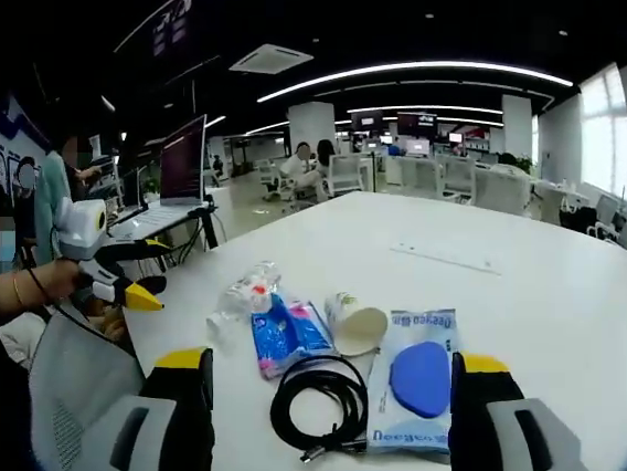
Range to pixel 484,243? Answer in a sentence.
It's 0.528 metres away.

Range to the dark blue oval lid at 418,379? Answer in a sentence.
It's 0.207 metres away.

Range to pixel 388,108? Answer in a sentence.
It's 5.333 metres away.

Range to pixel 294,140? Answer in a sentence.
It's 5.615 metres away.

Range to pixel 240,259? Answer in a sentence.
It's 0.592 metres away.

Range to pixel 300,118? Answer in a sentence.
It's 5.483 metres away.

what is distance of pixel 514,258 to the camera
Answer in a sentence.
It's about 0.434 metres away.

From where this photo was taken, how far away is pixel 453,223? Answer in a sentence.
The depth is 0.689 metres.

